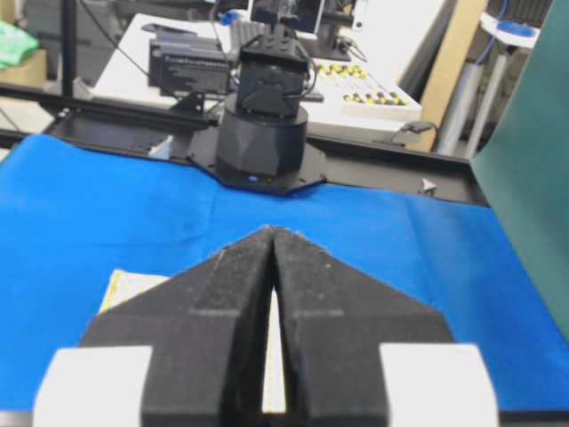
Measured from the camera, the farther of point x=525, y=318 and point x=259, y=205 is point x=259, y=205.
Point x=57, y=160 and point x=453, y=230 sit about 21.4 in from each other.
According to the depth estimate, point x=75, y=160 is 31.2 in from the camera.
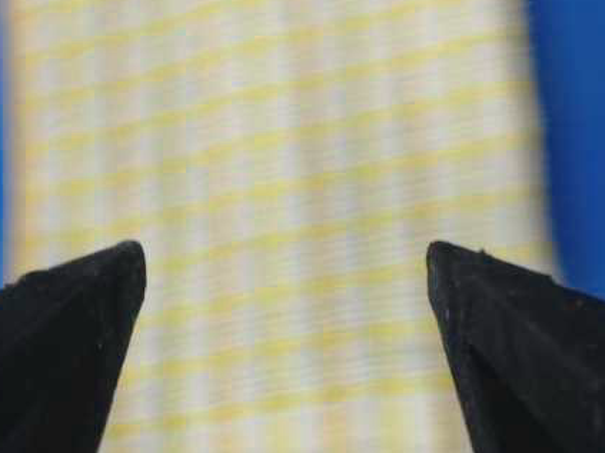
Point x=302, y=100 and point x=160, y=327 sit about 2.8 in from each other.
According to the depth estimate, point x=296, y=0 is 10.0 in from the camera.
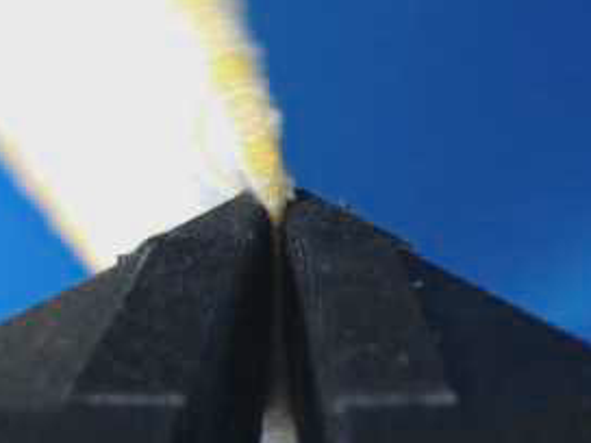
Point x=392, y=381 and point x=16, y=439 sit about 0.9 in from each other.
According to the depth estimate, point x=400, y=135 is 12.5 in from the camera.
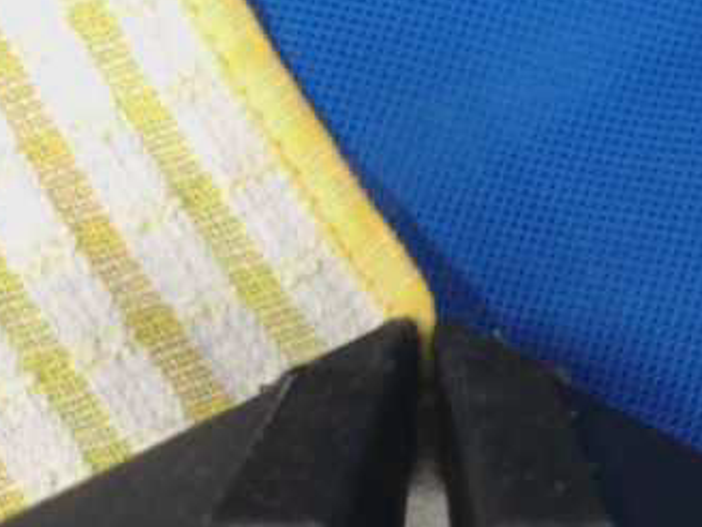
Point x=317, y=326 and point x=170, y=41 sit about 1.6 in from each other.
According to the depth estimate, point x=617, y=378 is 6.3 in from the camera.
